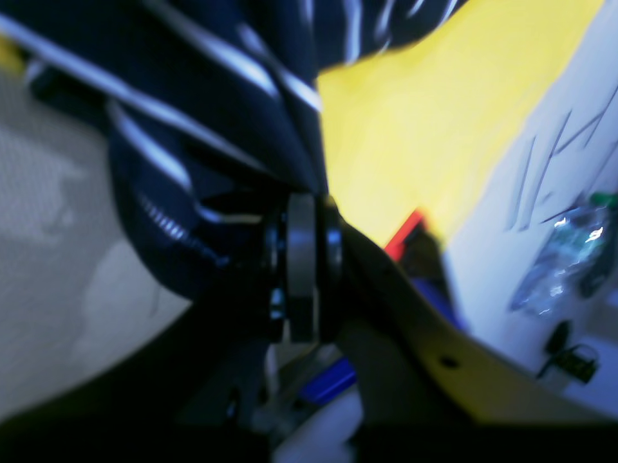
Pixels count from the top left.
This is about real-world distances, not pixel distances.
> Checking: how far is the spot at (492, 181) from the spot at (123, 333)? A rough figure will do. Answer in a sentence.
They're about 346 millimeters apart.
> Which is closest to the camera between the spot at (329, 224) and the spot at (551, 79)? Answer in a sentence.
The spot at (329, 224) is closer.
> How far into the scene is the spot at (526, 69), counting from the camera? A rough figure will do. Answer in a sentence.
I'd estimate 297 millimeters.
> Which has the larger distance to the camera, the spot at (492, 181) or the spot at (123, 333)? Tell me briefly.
the spot at (492, 181)
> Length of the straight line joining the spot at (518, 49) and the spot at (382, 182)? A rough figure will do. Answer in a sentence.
It comes to 160 millimeters.
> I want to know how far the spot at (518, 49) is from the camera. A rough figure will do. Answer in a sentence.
Its depth is about 276 millimeters.
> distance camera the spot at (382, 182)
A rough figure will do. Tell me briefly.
Maybe 247 millimeters.
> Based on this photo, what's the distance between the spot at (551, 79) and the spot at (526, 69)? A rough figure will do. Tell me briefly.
Around 60 millimeters.
